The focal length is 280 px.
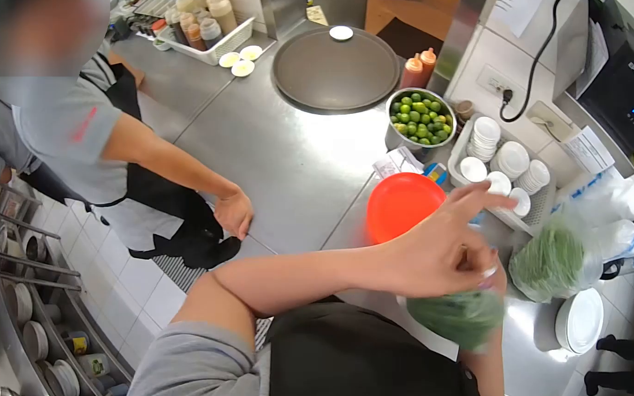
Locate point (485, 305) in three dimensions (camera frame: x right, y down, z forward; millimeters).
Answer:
(179, 112, 248)

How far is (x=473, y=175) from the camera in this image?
2.050 feet

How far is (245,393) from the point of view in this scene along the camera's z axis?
0.181m

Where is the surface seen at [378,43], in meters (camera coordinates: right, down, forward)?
(0.204, -0.536, 0.856)

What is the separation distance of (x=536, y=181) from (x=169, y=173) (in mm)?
880

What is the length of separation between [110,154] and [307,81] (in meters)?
0.598

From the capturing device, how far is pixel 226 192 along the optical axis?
2.111ft

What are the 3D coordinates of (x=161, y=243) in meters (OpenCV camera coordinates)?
(-0.449, 0.124, 0.724)

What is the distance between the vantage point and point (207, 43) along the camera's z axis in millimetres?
805

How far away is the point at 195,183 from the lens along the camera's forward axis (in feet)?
1.873

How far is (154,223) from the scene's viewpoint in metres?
0.671

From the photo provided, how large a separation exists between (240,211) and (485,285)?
0.555 m

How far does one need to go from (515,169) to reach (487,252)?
19.44 inches

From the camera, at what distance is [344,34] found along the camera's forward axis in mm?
861

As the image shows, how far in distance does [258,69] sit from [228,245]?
90.5 cm

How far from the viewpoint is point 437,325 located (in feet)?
0.946

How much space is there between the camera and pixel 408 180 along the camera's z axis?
0.479 m
